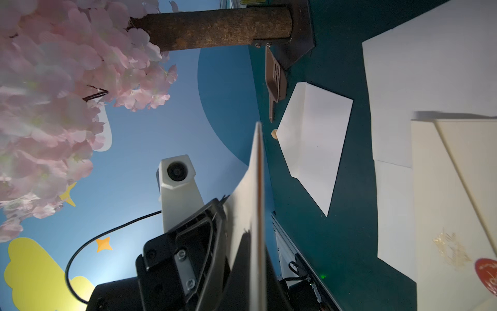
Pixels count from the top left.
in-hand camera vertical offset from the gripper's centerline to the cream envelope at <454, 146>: 24 mm up.
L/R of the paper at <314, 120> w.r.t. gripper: Right.
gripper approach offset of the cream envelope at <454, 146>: 65 mm.
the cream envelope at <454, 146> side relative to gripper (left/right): Right.
